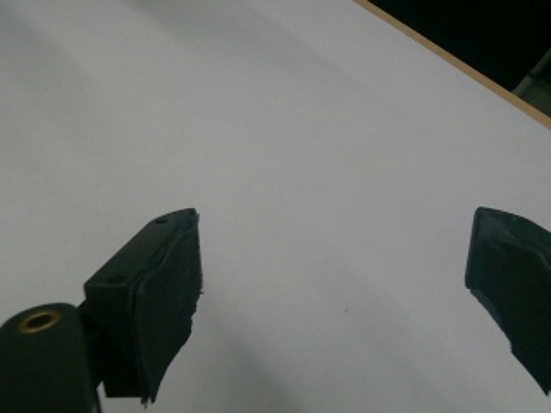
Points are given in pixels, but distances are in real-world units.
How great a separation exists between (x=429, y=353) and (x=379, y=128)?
16.3cm

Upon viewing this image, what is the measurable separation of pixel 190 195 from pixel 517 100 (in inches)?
17.27

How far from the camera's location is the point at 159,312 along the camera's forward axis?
73 mm

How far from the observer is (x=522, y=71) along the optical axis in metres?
1.426

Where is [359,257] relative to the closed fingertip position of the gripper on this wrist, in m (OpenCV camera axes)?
(0.025, 0.016, 0.069)

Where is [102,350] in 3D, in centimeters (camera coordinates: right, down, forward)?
(-3.0, 2.5, 6.6)

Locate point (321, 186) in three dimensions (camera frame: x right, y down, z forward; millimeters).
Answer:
(26, -11, 207)

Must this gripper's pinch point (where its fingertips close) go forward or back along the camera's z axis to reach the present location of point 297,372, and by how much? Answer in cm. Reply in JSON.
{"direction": "forward", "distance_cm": 2.5}

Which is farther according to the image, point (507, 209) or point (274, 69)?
point (274, 69)

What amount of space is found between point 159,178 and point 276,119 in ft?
0.296

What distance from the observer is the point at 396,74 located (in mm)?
336

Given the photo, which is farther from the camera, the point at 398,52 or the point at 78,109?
the point at 398,52

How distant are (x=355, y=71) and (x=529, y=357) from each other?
0.942ft

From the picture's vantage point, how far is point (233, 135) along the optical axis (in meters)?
0.217

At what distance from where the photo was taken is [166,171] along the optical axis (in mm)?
186

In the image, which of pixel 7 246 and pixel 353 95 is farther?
pixel 353 95

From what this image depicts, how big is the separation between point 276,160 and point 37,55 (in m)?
0.148

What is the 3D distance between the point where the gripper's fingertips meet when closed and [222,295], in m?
0.059

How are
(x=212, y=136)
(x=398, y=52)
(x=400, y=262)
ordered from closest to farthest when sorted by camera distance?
(x=400, y=262)
(x=212, y=136)
(x=398, y=52)

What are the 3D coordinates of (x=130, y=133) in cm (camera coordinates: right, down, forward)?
(-7.4, -3.8, 19.7)

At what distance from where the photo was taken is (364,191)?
0.703ft

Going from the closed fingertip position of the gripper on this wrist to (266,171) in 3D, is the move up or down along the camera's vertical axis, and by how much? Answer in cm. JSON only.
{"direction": "up", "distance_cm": 2.8}

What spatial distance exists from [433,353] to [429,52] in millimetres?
352

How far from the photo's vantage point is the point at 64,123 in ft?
0.623

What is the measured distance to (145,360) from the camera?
0.068m

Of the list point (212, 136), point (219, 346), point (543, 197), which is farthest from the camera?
point (543, 197)

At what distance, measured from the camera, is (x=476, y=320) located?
0.567ft
